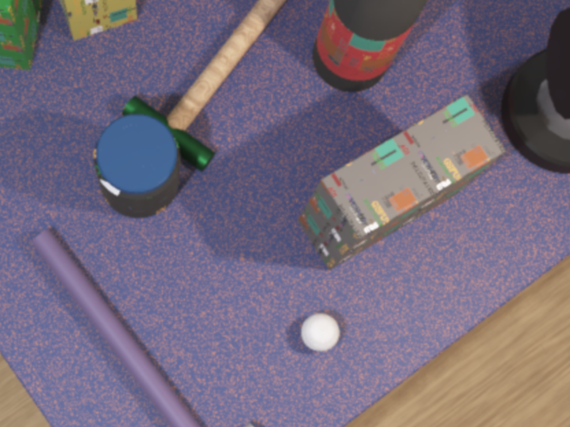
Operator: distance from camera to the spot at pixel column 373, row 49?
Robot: 1078 millimeters
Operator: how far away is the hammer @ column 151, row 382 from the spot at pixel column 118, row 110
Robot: 309 millimeters
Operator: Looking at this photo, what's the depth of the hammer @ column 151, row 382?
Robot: 1085 millimeters
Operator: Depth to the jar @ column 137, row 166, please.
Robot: 1041 millimeters
